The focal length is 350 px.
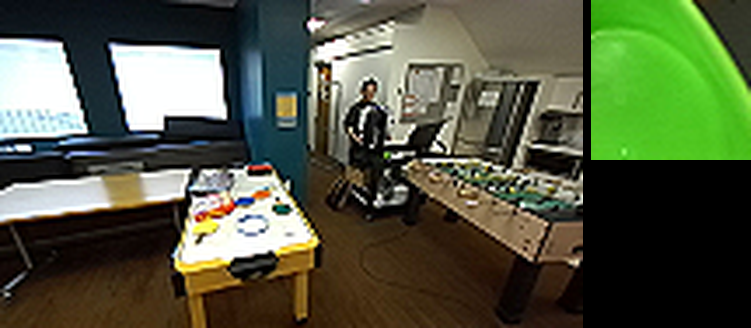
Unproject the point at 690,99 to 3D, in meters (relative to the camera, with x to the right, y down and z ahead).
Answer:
(0.009, 0.008, 0.152)

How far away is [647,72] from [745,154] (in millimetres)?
62

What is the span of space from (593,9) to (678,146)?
0.069m

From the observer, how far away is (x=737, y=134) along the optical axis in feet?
0.447

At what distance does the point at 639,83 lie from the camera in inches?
6.34

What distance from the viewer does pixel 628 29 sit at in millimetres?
160

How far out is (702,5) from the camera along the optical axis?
1.732 feet

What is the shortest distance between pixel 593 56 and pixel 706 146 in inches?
2.66

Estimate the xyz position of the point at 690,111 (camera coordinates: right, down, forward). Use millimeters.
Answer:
(9, 14, 152)

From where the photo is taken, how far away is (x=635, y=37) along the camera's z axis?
160 millimetres

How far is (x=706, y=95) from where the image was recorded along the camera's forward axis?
148mm

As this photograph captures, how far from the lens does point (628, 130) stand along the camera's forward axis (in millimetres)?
163

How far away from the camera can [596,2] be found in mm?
147

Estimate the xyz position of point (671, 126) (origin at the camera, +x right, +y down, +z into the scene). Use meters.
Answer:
(0.000, 0.021, 0.156)

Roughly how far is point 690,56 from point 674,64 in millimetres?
10

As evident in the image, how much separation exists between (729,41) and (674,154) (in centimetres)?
34.3

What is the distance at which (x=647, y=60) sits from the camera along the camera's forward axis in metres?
0.159

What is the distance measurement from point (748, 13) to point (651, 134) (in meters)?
0.354
